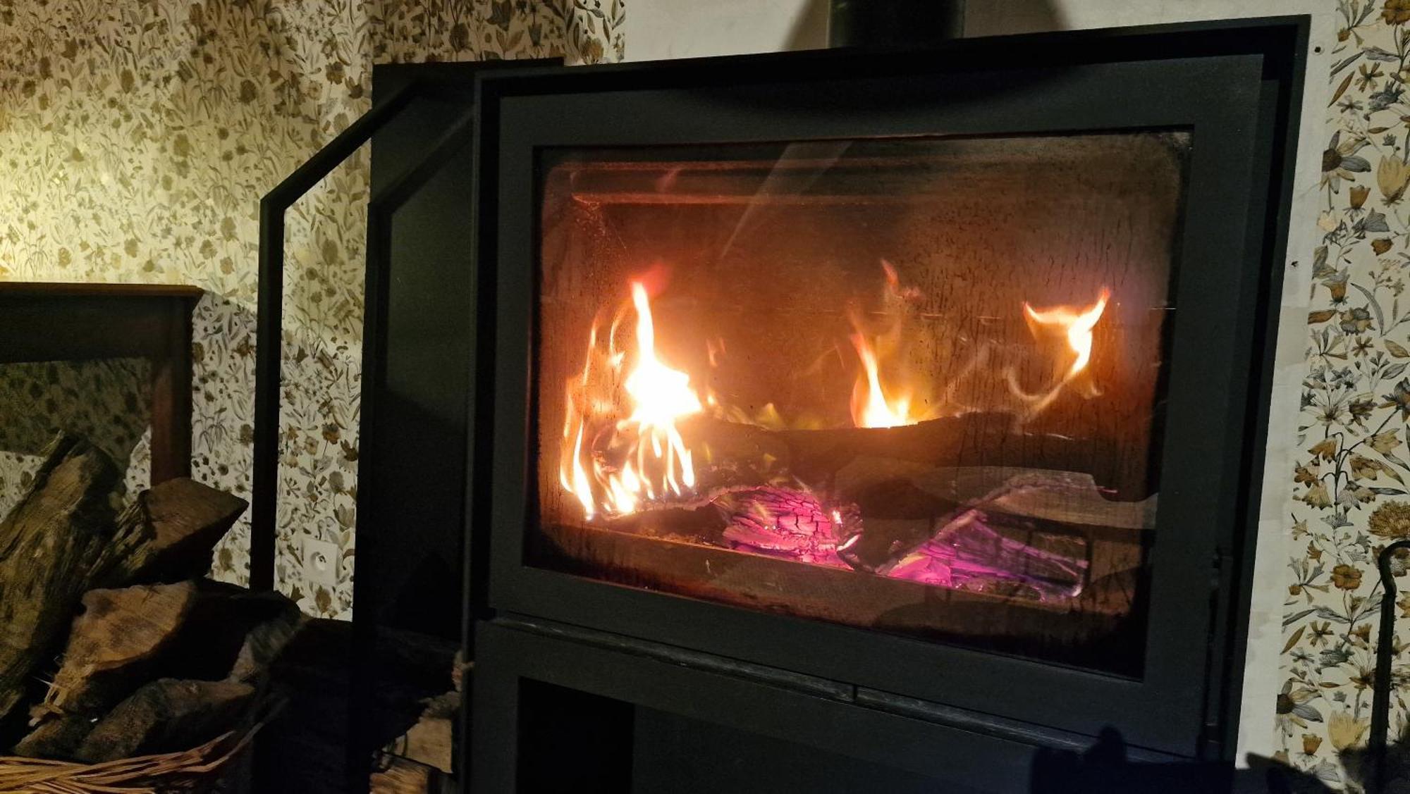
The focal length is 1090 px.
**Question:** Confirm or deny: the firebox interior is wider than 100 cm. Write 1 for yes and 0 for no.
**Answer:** 0

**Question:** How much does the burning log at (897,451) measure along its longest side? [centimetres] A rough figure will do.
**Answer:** I make the burning log at (897,451) about 36 cm.

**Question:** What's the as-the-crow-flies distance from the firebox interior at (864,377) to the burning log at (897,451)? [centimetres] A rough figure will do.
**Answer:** About 7 cm apart.

